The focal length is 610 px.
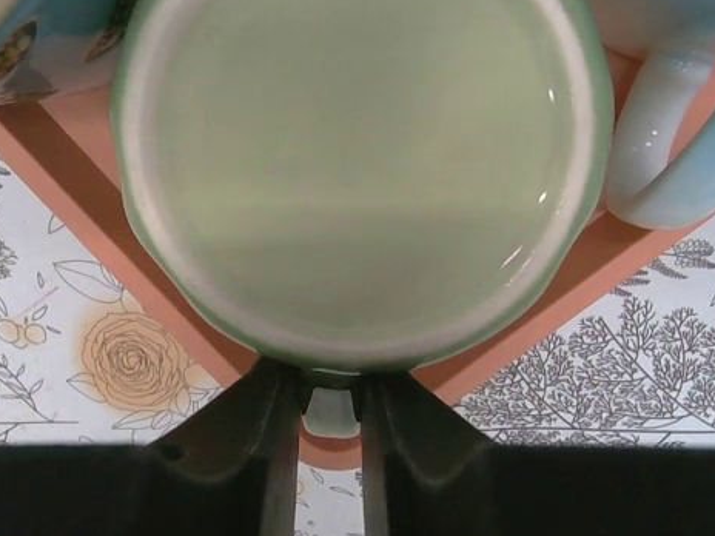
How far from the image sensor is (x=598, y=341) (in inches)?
8.44

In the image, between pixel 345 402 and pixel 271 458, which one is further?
pixel 345 402

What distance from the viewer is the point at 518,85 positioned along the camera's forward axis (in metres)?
0.09

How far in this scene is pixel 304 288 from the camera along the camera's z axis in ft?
0.32

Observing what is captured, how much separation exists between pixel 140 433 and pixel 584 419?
0.17 meters

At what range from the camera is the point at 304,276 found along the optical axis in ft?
0.32

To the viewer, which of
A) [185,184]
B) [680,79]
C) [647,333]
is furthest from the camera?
[647,333]

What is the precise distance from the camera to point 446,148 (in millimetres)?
93

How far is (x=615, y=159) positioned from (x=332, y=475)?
152mm

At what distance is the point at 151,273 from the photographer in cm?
17.3

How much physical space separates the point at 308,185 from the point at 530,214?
35 mm

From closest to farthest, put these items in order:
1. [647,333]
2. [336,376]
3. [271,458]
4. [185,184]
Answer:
[271,458] < [185,184] < [336,376] < [647,333]

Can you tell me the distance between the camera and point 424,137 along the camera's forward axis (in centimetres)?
9.3

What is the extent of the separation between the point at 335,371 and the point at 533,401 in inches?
5.45

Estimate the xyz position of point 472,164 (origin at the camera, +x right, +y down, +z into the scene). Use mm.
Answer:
(18, -16, 93)

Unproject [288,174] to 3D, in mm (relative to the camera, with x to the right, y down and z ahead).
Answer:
(-11, -14, 93)

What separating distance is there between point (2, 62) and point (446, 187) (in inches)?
2.58

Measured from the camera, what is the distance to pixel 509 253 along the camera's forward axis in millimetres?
97

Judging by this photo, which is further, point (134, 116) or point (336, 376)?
point (336, 376)

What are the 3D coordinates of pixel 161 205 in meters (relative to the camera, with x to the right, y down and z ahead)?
(-0.031, -0.010, 0.093)

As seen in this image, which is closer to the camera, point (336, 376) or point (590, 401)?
point (336, 376)

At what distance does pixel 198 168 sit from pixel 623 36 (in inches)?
4.53

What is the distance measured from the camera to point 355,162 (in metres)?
0.09
